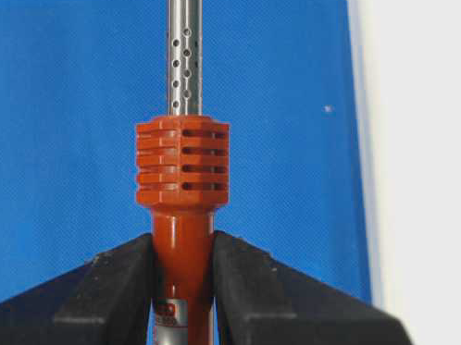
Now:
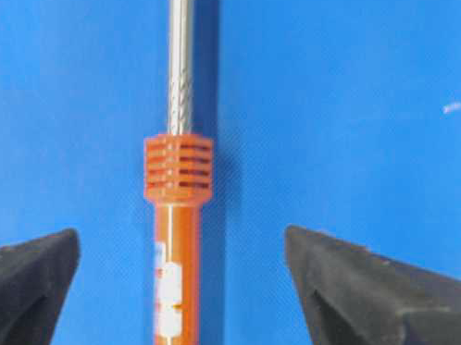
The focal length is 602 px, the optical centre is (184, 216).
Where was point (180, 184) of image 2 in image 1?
moved
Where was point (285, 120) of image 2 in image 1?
hidden
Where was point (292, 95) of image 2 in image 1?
hidden
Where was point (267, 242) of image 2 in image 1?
hidden
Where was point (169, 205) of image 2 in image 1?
moved
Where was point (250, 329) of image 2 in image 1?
hidden
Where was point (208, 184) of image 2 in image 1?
moved
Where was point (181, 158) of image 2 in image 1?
moved
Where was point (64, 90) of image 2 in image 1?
out of view
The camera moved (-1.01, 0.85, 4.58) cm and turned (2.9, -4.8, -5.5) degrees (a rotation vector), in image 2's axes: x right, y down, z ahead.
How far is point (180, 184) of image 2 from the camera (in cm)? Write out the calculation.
Match in image 1: it moved, so can't triangulate
Estimated depth ≈ 19.7 cm
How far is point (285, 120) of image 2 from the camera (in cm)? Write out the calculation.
Match in image 1: hidden, so can't triangulate
Estimated depth ≈ 22.6 cm
